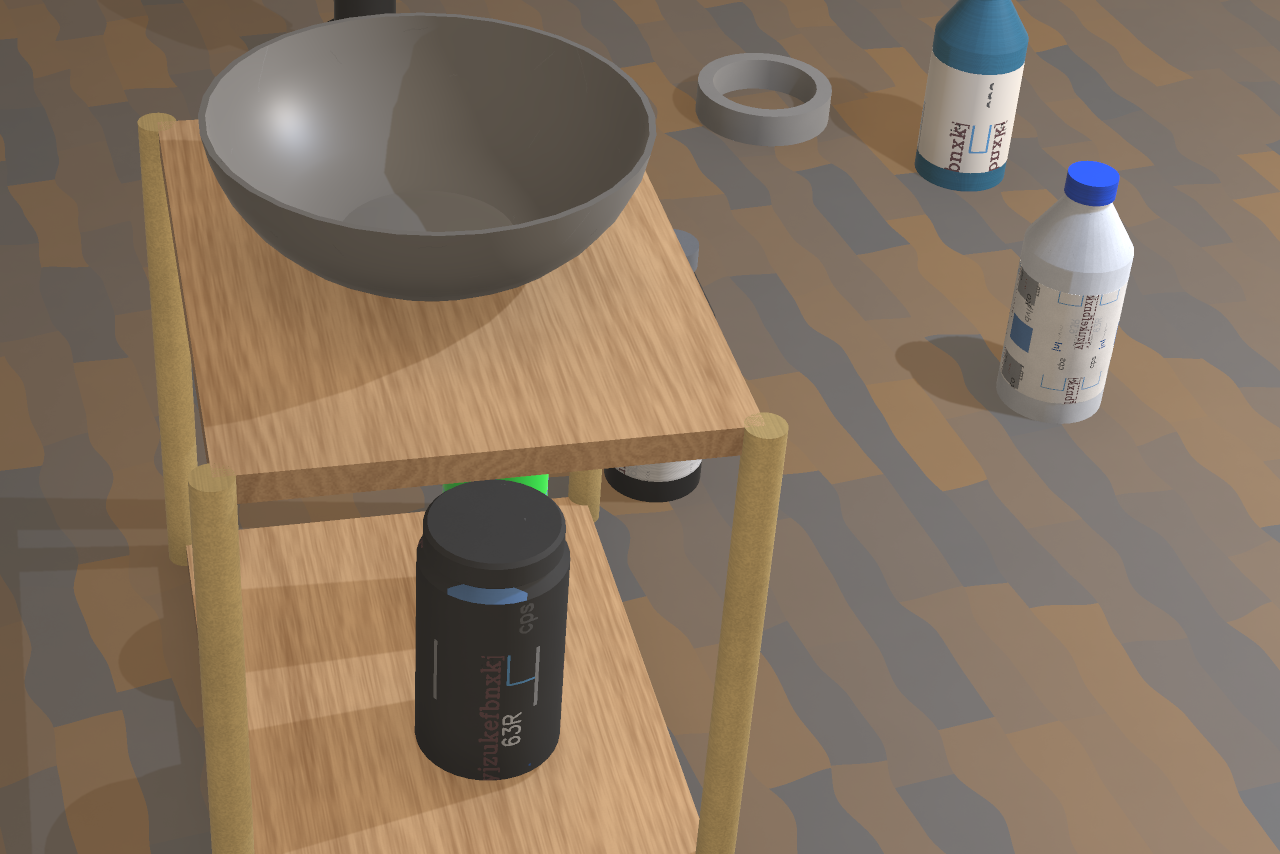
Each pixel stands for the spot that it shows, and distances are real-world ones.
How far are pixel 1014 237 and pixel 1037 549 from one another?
13.38 inches

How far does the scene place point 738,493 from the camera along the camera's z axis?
0.951m

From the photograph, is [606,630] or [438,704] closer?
[438,704]

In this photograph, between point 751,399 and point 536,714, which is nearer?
point 751,399

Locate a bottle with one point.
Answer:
(1067, 302)

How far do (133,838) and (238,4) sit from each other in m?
0.875

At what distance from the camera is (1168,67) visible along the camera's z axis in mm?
1806

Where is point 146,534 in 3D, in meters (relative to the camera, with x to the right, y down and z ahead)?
(-0.271, 0.059, 1.270)

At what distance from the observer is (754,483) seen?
0.942 metres

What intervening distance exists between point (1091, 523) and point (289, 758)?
490mm

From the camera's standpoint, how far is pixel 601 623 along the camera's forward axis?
1214 millimetres

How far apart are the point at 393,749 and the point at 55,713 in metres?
0.173

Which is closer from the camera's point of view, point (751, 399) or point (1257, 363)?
point (751, 399)

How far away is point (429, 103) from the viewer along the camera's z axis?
107.5 centimetres

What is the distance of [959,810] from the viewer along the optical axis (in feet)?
3.741

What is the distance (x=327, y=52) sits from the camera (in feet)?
3.466

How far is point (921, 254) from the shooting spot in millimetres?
1558

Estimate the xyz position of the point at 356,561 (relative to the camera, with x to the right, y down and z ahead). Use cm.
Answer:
(-15.2, 7.2, 124.2)
